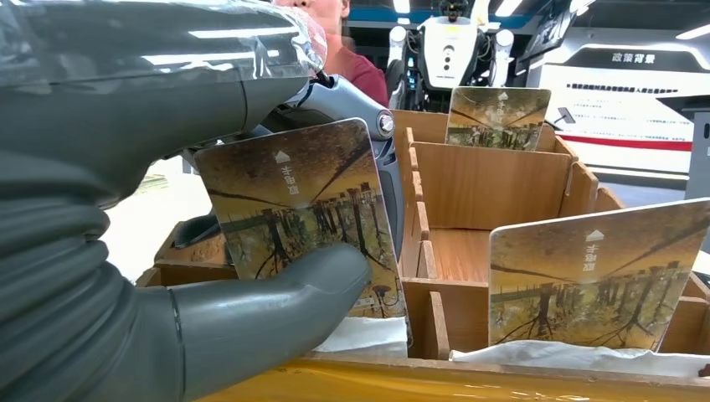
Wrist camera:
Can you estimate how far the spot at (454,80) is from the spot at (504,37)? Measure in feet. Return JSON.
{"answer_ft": 1}
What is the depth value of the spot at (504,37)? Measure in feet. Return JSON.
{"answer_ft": 6}
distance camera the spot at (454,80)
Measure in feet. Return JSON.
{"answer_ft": 6}
